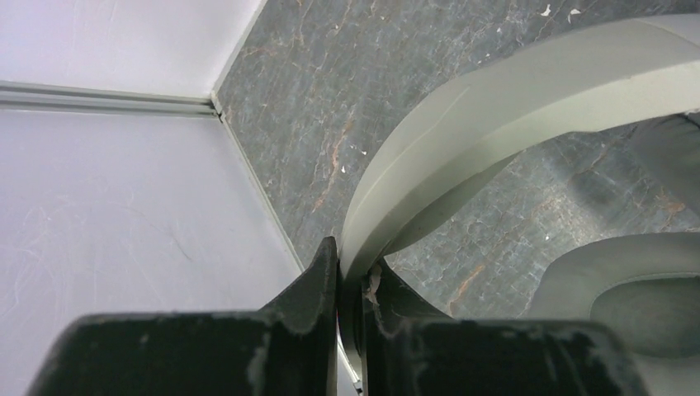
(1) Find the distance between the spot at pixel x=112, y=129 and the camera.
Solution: 62.9 cm
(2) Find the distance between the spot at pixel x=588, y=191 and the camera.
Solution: 34.8 cm
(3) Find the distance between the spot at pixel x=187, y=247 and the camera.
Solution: 60.3 cm
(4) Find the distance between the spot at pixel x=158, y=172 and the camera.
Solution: 64.2 cm
